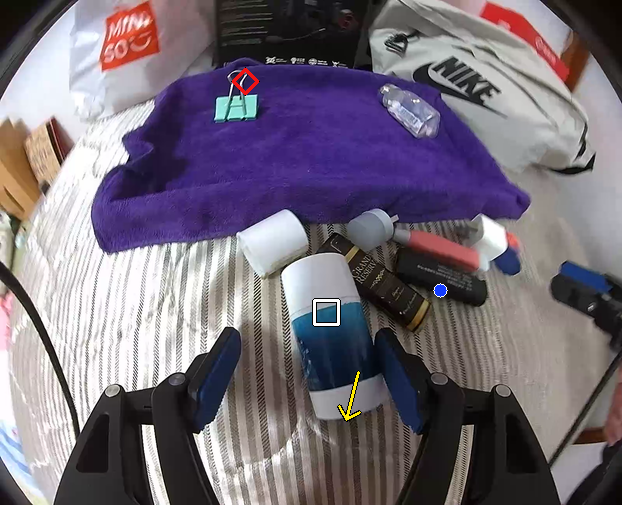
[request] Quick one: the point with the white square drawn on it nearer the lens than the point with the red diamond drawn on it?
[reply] yes
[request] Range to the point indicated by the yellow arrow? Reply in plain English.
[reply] From the lens, the point indicated by the yellow arrow is about 10.7 centimetres away.
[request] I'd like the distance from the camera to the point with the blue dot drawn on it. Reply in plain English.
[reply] From the lens, the point with the blue dot drawn on it is about 13.8 centimetres away.
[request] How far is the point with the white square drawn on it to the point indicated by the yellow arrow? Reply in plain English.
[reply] The Euclidean distance from the point with the white square drawn on it to the point indicated by the yellow arrow measures 6.3 centimetres.
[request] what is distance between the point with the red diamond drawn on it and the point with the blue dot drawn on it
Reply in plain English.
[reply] The point with the red diamond drawn on it and the point with the blue dot drawn on it sit about 27.9 centimetres from each other.
